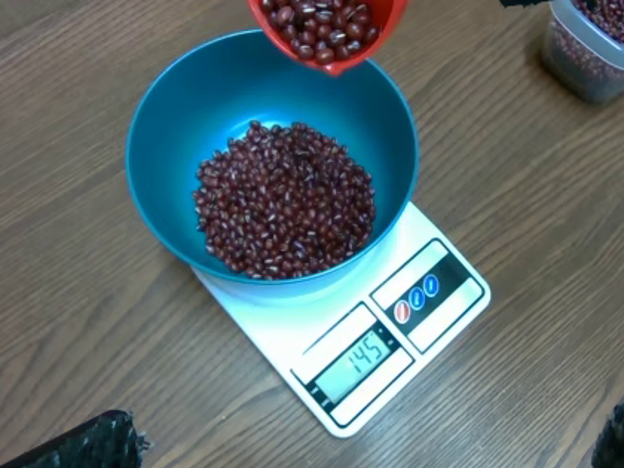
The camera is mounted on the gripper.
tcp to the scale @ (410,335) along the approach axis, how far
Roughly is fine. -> 0.21 meters
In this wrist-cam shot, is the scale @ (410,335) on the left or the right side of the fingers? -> right
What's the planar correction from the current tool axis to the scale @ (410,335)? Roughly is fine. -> 0.02 meters to the right and 0.12 meters down
